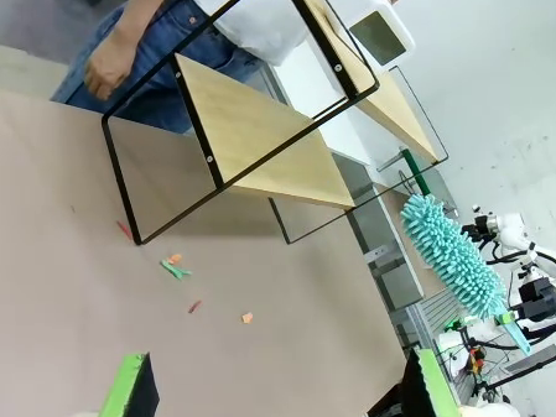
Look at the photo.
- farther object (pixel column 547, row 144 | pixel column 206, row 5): Pixel column 547, row 144.
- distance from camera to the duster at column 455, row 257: 79.8 centimeters.
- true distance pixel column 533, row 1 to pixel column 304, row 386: 326.0 centimeters.
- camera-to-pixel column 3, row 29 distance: 150.9 centimeters.
